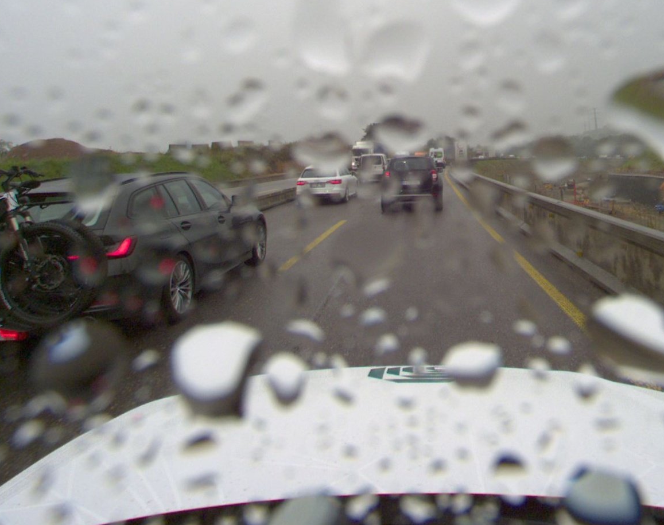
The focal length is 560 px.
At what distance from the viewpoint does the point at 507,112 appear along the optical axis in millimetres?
48667

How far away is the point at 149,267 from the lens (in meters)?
5.01

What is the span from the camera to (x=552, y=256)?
7.97 m

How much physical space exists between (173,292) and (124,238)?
0.94 meters

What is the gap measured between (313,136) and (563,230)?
12599 mm

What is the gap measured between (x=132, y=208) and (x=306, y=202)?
1414 centimetres

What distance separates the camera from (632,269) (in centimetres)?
515

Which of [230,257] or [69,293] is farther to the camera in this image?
[230,257]

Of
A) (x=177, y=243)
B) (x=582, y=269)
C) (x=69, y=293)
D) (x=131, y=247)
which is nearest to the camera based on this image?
(x=69, y=293)

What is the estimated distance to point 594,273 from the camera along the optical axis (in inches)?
262

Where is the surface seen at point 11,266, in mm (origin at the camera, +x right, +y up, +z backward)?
(-2200, 17, -4300)

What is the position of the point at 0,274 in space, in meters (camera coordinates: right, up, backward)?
(-2.29, -0.04, -4.36)

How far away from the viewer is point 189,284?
5.47 m

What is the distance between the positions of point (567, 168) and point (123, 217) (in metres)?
6.46

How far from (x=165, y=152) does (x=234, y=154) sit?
305 inches

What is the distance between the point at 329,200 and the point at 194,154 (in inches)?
1667

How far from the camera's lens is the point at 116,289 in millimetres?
4475

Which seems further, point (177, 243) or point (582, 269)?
point (582, 269)

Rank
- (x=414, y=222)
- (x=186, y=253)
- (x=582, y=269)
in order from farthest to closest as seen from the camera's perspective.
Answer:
(x=414, y=222) > (x=582, y=269) > (x=186, y=253)

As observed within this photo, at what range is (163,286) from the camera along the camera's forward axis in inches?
201

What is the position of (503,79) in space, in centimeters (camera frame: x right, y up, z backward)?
(1585, 1651, -4790)

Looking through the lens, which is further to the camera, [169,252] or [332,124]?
[332,124]

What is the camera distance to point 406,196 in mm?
15301
